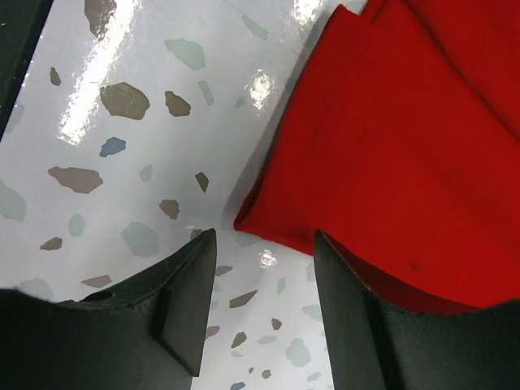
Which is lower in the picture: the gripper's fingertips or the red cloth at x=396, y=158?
the gripper's fingertips
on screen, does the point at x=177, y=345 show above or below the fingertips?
below
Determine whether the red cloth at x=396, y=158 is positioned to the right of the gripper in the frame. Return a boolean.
true
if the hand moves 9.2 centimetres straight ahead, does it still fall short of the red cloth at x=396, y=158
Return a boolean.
false
